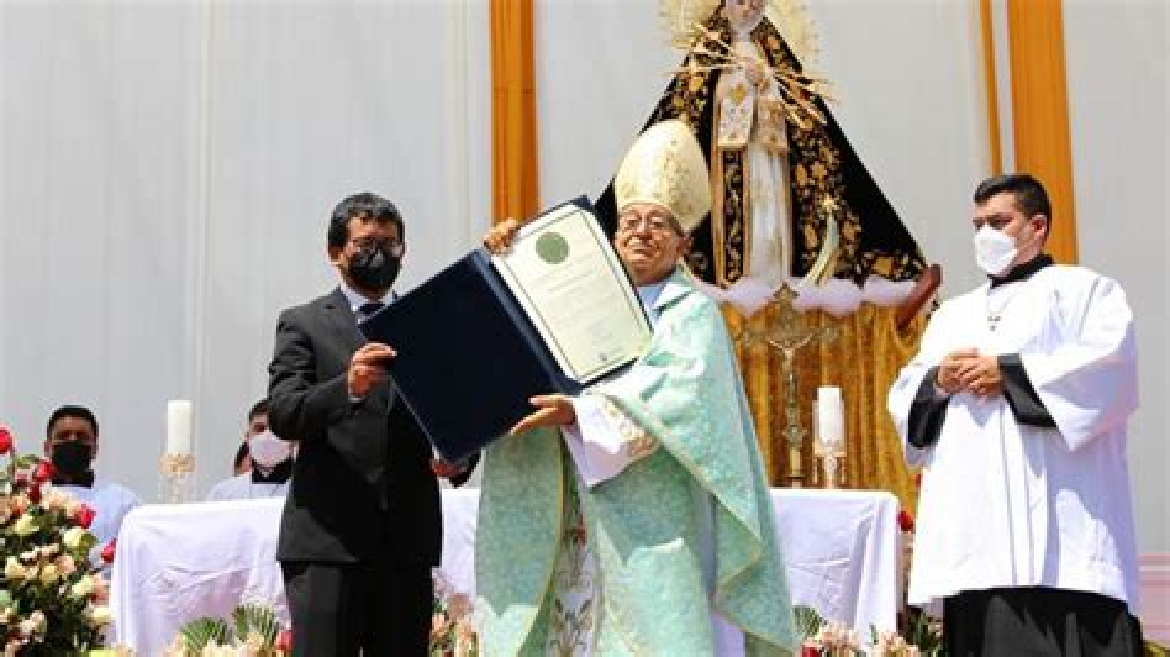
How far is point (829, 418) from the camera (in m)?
5.820
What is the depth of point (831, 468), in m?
5.738
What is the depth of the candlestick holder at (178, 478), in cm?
543.0
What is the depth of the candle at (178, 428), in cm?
550.0
